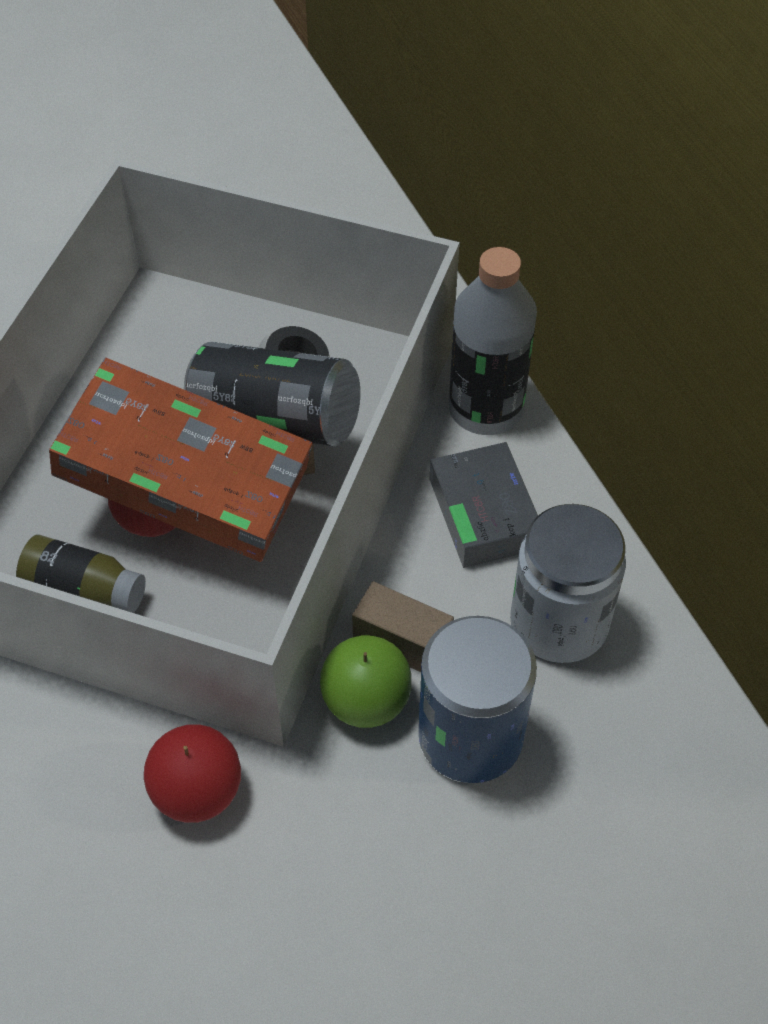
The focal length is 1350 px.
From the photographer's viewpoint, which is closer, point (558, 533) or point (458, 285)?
point (558, 533)

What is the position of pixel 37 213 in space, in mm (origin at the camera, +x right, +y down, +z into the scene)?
(-324, -279, 1261)

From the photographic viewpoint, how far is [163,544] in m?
1.04

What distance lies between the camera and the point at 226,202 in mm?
1112

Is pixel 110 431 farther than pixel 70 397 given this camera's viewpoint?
No

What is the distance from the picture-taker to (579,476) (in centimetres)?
108.6

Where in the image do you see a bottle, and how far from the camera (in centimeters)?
(492,346), 102.1 centimeters

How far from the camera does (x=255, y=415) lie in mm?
1008

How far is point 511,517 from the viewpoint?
1029mm

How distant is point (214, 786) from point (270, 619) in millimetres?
162

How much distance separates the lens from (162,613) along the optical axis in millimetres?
1010

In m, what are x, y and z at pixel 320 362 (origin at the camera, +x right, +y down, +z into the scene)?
(-0.047, -0.111, 0.998)

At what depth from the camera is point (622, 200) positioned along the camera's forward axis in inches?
58.16

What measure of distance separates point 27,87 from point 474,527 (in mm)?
704

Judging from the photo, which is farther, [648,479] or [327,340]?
[648,479]

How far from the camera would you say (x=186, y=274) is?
120.2 centimetres

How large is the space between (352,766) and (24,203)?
0.65 metres

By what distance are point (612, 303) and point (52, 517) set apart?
786 mm
